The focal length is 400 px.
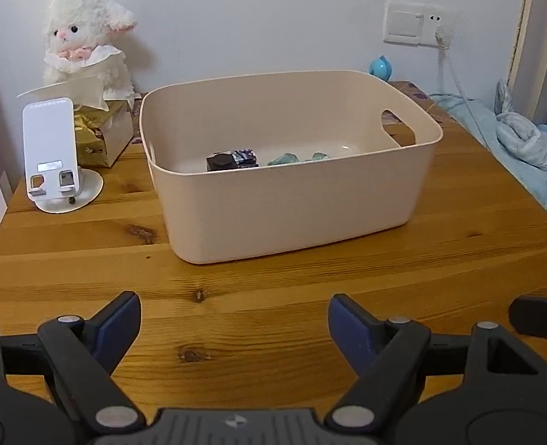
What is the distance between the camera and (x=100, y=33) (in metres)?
0.534

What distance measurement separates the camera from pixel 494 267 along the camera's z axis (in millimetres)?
400

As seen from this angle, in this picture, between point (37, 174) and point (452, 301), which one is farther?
point (37, 174)

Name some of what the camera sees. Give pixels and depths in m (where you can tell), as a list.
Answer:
- gold tissue box (103,134): 0.486 m
- white phone stand (55,159): 0.407 m
- wooden table (236,283): 0.376 m
- dark purple-printed packet (245,157)
- beige bin (289,169): 0.310 m
- cut-out handle (397,121)

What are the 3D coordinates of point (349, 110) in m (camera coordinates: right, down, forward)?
(0.104, -0.149, 0.522)

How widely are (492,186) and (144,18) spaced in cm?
62.9

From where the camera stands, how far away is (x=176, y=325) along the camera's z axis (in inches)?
13.28

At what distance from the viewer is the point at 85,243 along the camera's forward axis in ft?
1.331

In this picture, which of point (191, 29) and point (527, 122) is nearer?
point (191, 29)

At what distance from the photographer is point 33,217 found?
43.4 cm

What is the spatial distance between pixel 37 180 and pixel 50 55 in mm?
256

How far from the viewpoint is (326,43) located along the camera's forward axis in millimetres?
725

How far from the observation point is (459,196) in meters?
0.497

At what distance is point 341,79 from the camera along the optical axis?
0.497 m

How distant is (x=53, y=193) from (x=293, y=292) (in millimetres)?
287

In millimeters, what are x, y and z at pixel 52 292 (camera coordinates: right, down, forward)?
(-216, 72, 350)

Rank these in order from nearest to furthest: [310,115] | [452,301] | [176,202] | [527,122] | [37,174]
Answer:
[176,202]
[452,301]
[37,174]
[310,115]
[527,122]

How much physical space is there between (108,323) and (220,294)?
0.261 metres
